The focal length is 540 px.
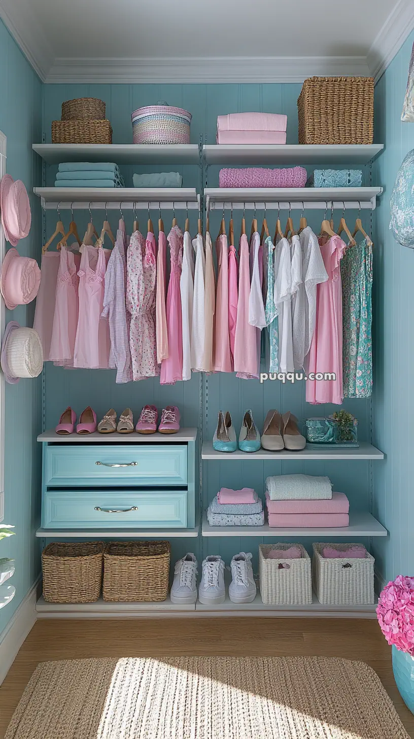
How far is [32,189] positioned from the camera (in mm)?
2789

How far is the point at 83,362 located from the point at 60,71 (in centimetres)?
165

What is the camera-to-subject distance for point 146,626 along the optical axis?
2678 mm

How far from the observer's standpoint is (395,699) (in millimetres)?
2100

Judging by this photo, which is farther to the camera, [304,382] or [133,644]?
[304,382]

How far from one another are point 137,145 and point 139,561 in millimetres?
2107

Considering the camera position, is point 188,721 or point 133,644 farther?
point 133,644

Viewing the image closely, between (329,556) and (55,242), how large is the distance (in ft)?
7.55

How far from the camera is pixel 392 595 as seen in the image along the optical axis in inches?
79.4

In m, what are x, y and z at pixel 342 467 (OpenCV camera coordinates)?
(0.78, 0.56, 3.11)

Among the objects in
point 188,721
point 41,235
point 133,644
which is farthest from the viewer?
point 41,235

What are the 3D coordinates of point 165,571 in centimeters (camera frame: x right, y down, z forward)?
(-22, 104, 279)

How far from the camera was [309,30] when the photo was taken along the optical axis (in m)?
2.66

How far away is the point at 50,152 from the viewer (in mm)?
2760

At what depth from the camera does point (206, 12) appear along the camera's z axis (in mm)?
2488

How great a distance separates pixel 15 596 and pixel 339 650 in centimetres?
151

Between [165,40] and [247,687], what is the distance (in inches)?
119

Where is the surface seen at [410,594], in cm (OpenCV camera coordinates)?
(75, 83, 199)

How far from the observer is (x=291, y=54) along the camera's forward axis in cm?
291

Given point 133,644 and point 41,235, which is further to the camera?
point 41,235

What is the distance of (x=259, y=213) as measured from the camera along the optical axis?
305 cm

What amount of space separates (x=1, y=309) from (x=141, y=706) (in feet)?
5.40

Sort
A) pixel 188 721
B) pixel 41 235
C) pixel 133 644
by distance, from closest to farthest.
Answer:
pixel 188 721, pixel 133 644, pixel 41 235
